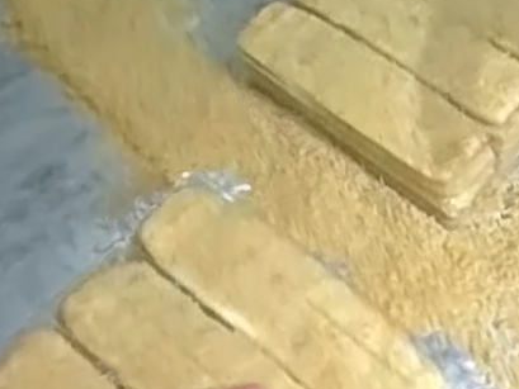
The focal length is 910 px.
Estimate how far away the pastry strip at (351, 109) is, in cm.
64.3
